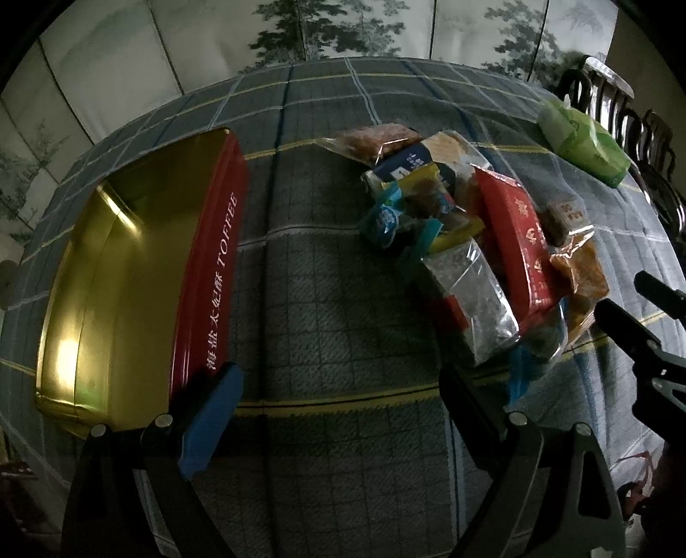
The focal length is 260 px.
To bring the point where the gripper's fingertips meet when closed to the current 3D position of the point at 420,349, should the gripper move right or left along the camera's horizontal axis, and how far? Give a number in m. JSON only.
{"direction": "right", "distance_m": 0.044}

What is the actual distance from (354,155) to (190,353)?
0.17 m

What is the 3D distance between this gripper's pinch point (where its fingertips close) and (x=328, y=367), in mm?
11

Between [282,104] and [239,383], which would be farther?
[282,104]

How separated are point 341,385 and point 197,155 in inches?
8.67

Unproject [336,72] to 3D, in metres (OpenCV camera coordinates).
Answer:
(-0.009, -0.362, 0.326)

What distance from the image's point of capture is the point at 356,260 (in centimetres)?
16.5

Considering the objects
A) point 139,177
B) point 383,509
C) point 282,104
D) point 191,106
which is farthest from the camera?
point 191,106

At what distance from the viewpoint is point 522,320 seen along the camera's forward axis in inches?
4.62

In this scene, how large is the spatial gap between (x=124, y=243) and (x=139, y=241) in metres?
0.03

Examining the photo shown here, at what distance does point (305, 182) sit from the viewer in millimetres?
198

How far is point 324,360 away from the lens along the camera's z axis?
0.14 m

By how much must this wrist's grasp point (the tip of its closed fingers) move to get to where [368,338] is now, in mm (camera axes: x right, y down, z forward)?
(15, -9, 14)

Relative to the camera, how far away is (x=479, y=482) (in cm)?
10.5

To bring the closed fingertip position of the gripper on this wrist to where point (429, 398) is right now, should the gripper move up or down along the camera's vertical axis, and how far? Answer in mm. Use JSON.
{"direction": "down", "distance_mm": 23}

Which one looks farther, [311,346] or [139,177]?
[139,177]

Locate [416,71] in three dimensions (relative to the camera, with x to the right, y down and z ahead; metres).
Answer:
(0.131, -0.386, 0.328)

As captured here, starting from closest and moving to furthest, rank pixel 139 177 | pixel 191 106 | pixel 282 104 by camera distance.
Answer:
pixel 139 177, pixel 282 104, pixel 191 106

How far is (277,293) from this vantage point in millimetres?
158

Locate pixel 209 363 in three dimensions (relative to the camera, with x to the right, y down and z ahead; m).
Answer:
(-0.069, 0.037, 0.120)

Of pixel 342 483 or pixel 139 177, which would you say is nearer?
pixel 342 483

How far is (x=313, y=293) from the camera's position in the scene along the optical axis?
156 millimetres

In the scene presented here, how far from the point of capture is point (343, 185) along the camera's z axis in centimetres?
19.6

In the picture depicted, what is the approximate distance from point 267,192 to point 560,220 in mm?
242

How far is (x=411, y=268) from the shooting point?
0.485 ft

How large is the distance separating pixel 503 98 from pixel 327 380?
1.616 ft

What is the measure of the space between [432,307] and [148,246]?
0.23m
